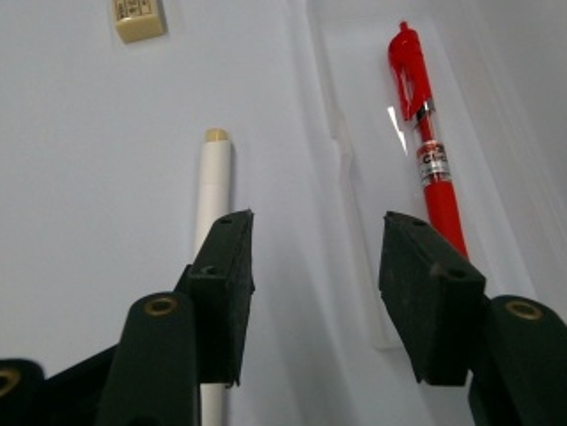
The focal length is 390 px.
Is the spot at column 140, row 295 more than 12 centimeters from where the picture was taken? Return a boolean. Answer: true
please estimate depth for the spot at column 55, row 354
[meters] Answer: around 0.146 meters
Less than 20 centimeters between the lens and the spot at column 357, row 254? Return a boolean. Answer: true
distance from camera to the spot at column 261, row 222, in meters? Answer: around 0.165 meters
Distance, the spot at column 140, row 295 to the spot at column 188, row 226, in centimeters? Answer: around 3.4 centimeters
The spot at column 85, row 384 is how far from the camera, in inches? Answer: around 2.4 inches
